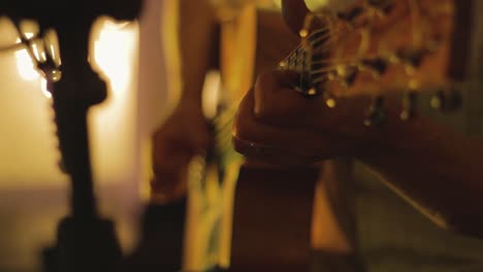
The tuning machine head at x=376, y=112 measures 0.015 meters across.
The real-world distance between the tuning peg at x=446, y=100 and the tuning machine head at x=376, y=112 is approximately 0.076 meters.
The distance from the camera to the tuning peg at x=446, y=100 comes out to 0.588 meters.
